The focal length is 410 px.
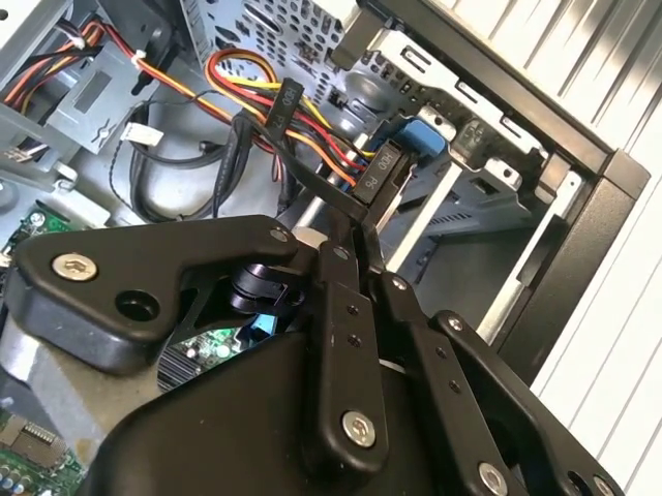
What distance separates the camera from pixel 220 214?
29.9 centimetres

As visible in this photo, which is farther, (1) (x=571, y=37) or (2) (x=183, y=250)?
(1) (x=571, y=37)

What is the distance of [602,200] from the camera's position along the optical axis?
6.23 inches

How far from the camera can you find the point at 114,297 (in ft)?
0.22

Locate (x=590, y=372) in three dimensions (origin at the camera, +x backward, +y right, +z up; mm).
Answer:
(-356, 228, -110)

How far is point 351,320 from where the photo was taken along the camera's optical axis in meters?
0.09

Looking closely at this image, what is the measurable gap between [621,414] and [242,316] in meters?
0.40

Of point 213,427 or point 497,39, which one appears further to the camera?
point 497,39

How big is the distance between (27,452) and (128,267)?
0.28 meters

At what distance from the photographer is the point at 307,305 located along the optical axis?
10.2 cm

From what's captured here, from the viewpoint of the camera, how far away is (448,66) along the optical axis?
15.5 cm

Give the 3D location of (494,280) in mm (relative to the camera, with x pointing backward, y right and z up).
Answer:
(-193, 78, -16)

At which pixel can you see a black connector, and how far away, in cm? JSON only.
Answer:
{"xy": [378, 177], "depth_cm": 15.7}

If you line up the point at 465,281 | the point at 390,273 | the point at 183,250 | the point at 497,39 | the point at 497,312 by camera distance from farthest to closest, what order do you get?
the point at 497,39 > the point at 465,281 > the point at 497,312 > the point at 390,273 > the point at 183,250

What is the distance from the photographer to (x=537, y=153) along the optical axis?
161mm

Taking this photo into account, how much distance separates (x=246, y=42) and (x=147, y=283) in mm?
207

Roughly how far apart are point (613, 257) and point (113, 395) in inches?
16.39

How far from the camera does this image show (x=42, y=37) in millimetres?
192
